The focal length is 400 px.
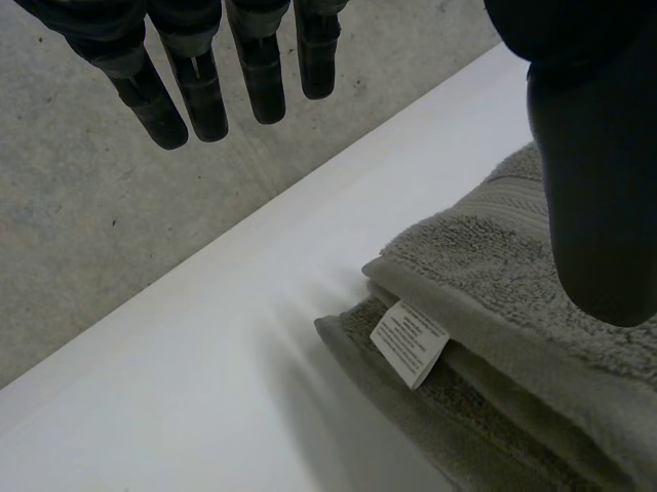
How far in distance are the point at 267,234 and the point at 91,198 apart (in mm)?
248

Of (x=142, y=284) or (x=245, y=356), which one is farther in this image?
(x=142, y=284)

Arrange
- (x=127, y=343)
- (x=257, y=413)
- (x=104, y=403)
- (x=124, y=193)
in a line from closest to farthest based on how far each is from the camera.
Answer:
1. (x=257, y=413)
2. (x=104, y=403)
3. (x=127, y=343)
4. (x=124, y=193)

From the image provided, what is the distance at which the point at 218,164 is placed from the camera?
588 millimetres

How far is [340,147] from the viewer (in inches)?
25.85

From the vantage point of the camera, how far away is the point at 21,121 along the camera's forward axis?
0.49 metres

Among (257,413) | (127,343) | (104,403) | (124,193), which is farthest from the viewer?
(124,193)

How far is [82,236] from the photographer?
0.54 metres

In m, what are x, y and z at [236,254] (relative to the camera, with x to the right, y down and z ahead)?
(-0.114, 0.006, 0.496)

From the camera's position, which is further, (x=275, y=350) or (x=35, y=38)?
(x=35, y=38)

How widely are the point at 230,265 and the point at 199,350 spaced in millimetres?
149

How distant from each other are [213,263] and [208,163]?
0.16 metres

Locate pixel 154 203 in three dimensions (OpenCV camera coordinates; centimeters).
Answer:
(-24.6, -6.5, 56.5)

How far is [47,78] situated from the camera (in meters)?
0.49

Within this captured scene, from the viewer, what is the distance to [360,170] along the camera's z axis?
1.709 feet

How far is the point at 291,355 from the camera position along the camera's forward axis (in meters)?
0.28

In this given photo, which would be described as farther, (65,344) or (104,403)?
(65,344)

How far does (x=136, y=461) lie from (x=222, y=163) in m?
0.42

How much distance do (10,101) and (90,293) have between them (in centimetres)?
25.7

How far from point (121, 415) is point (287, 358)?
15.3 cm

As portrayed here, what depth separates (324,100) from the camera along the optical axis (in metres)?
0.63

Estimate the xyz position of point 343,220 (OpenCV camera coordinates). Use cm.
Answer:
(1.4, -3.0, 41.9)

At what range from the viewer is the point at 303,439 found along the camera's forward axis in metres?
0.22
